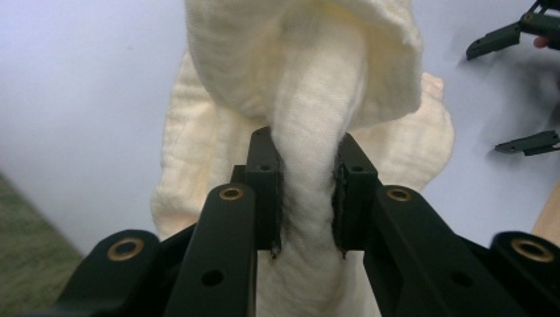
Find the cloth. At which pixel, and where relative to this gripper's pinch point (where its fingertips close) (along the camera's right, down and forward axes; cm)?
(311, 85), offset (0.0, -2.6, -1.6)

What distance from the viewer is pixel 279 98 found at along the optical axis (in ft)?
0.328

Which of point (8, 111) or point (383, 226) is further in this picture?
point (8, 111)

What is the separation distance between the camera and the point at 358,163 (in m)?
0.088

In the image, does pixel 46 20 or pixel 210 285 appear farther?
pixel 46 20

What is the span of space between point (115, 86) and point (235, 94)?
0.589 feet

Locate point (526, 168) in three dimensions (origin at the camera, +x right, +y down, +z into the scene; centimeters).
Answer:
(22.8, 0.9, 26.3)

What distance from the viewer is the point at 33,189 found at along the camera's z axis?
214 millimetres

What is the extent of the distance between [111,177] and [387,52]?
0.216 meters

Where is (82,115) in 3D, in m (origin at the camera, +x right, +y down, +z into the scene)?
(-0.160, -0.035, 0.231)

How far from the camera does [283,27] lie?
97 mm

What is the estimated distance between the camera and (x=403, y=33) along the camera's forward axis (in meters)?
0.090

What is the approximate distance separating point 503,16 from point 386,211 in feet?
1.144

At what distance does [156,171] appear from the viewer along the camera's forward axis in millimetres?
227

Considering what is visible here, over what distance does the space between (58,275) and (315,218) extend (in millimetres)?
166

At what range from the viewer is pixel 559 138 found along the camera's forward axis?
0.222 m

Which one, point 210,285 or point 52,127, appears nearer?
point 210,285

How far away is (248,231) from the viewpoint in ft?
0.209
